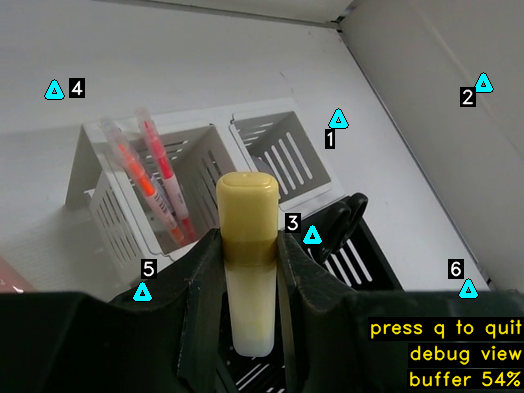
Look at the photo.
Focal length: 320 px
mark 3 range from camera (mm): 246
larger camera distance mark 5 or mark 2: mark 2
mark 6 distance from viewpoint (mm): 601
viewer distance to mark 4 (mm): 312
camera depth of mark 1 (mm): 576
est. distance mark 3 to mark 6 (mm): 518
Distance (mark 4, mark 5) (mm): 322
